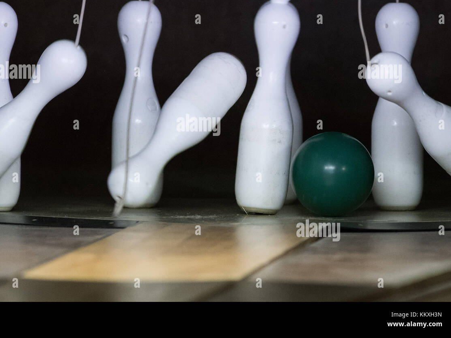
Taking 5 meters as the threshold, is the white bowling pin at (268,111) beyond it from the camera?
nope
How far is it from the surface at (313,35) over to the green bowling ball at (332,173)? Reply in plain English.
Close to 0.84 meters.
For this photo, is the surface at (398,207) or the surface at (335,56) closer to the camera? Reply in plain English.
The surface at (398,207), by the look of it.
